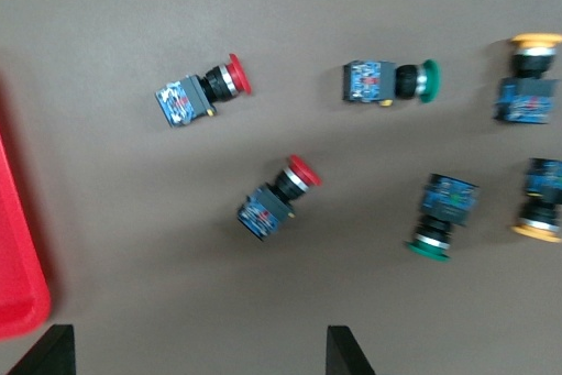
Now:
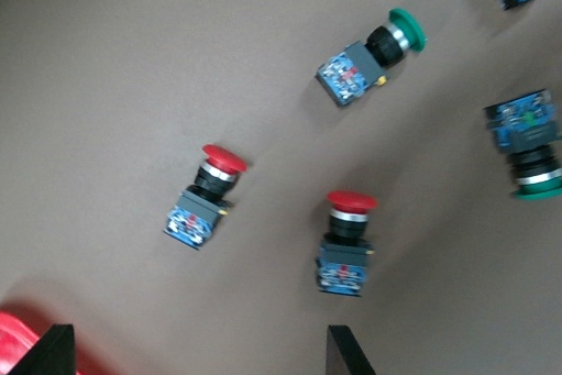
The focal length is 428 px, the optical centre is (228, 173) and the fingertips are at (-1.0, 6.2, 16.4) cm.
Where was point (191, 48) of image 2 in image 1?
out of view
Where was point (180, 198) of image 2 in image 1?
[185, 78]
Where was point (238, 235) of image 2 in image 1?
[205, 138]
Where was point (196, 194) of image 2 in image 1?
[200, 84]
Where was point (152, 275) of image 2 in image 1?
[115, 123]
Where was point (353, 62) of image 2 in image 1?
[380, 74]
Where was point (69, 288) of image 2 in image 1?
[39, 85]
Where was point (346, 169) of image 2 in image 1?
[315, 148]
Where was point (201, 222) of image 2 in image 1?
[189, 108]
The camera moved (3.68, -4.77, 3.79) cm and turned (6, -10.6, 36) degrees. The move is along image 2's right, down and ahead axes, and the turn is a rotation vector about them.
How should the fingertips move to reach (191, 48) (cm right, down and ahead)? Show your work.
Same point in image 1: out of view, so can't triangulate
Depth ≈ 35.0 cm
Right of the camera = (x - centre x) * depth / focal length = (191 - 228) * 35.0 / 428 = -3.0 cm
Down from the camera = (y - centre y) * depth / focal length = (48 - 173) * 35.0 / 428 = -10.2 cm
From the fingertips = (right, down, depth) - fingertips = (-3.0, -10.2, 35.0) - (-1.0, 6.2, 16.4) = (-2.0, -16.4, 18.6) cm
Would closing now pinch that exact spot? no
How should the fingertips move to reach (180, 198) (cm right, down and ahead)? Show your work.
Same point in image 1: (185, 78)
Lens distortion: small
Corrected for the turn = (185, 78) rotated by (-6, 10.6, -36) degrees = (226, 141)
Shift in y = 141 - 198 = -57 px
Pixels from centre = 141 - 173 = -32 px
Depth = (focal length * move down - pixels from centre * move ahead) / shift = (428 * (-4.77) - (-32) * 3.79) / (-57) = (-2041.56 - (-121.28)) / (-57) = -1920.28 / (-57) = 33.7 cm
Right of the camera = (x - centre x) * depth / focal length = (180 - 228) * 33.7 / 428 = -3.8 cm
Down from the camera = (y - centre y) * depth / focal length = (198 - 173) * 33.7 / 428 = 2.0 cm
From the fingertips = (right, down, depth) - fingertips = (-3.8, 2.0, 33.7) - (-1.0, 6.2, 16.4) = (-2.8, -4.2, 17.3) cm
Would closing now pinch that exact spot? no
